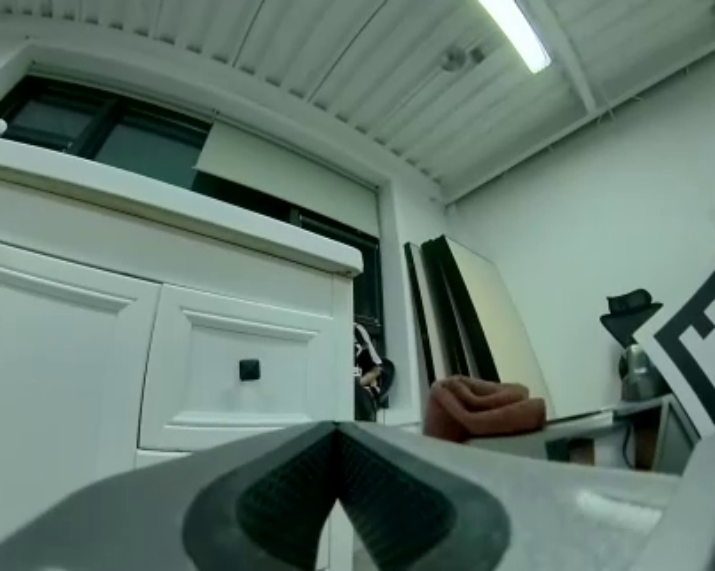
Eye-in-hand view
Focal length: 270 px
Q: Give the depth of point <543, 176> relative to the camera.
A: 235 centimetres
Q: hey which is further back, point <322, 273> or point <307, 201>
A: point <307, 201>
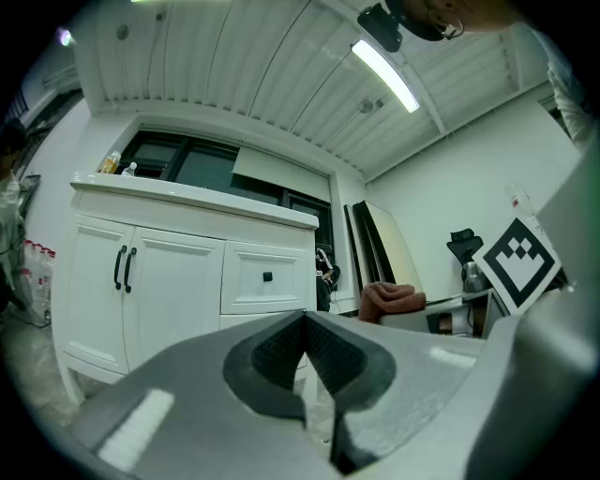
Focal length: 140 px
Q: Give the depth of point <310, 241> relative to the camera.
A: 58 centimetres
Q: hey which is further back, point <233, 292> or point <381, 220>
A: point <381, 220>
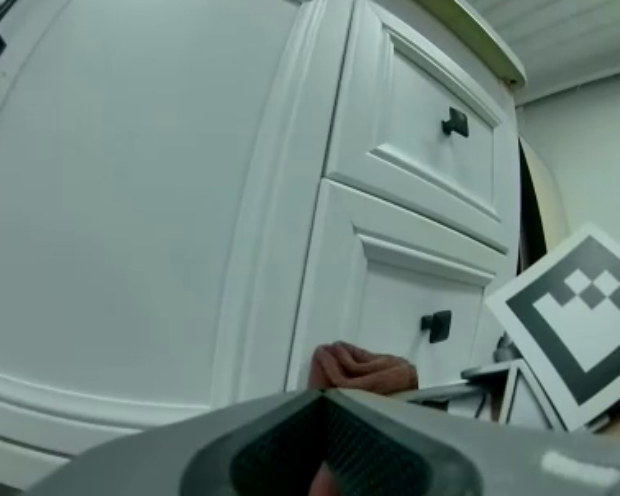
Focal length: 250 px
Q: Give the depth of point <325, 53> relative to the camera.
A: 18 centimetres
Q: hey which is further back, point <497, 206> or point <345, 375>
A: point <497, 206>
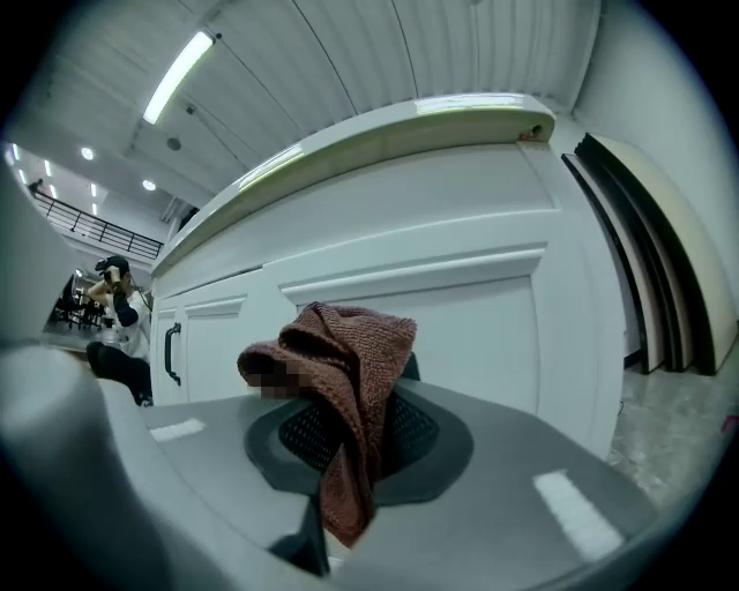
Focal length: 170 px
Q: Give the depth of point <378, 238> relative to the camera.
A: 14 centimetres
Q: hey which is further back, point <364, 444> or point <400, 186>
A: point <400, 186>
